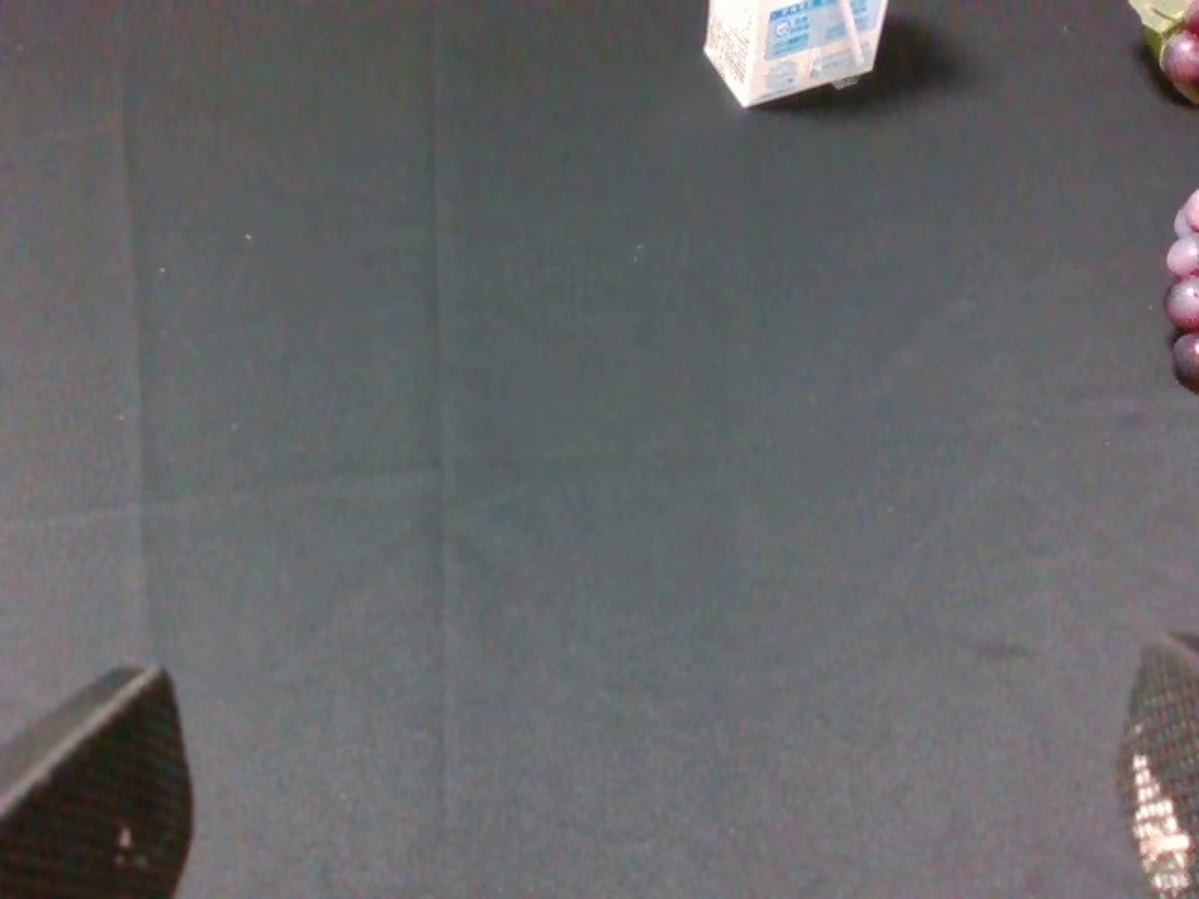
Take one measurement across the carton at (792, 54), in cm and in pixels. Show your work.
Real span ≈ 7.3 cm
Endpoints: (705, 54), (875, 54)
Apparent span = 875 - 705 = 170 px
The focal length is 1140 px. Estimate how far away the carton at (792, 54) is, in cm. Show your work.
Depth = focal length * real span / apparent span = 1140 * 7.3 / 170 = 49.0 cm
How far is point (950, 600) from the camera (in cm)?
38.2
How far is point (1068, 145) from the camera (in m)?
0.49
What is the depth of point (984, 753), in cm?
35.5
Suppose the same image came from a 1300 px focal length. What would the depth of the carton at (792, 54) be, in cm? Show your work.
Depth = focal length * real span / apparent span = 1300 * 7.3 / 170 = 55.8 cm
